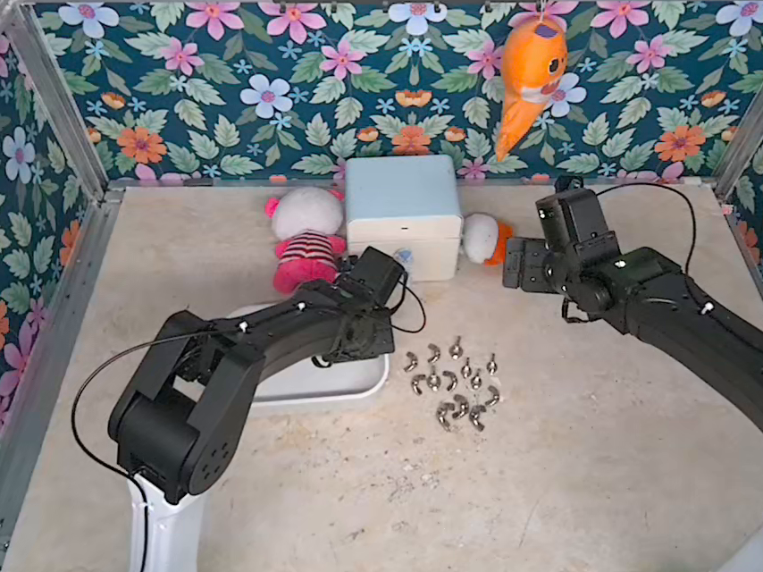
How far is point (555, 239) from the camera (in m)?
0.711
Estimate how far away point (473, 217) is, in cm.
111.4
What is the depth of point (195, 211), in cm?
119.1
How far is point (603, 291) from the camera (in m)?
0.637
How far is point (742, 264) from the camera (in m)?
1.120
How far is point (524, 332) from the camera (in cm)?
102.7
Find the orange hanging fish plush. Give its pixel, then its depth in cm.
(536, 44), 93.5 cm
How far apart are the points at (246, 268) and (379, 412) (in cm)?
34.1
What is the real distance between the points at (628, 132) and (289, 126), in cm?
61.4
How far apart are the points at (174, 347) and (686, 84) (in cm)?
95.6
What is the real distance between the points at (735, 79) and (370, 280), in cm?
74.6
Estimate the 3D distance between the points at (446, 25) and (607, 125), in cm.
36.2
